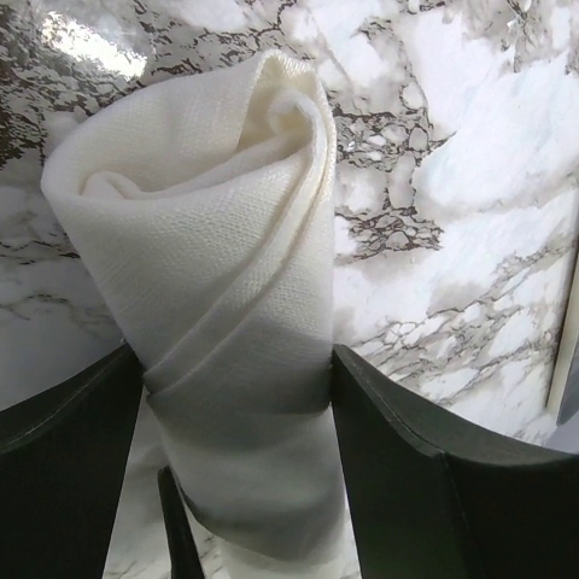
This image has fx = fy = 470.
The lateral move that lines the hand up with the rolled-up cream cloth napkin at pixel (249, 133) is 0.5 cm right.
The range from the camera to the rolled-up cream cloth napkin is 12.1 cm.
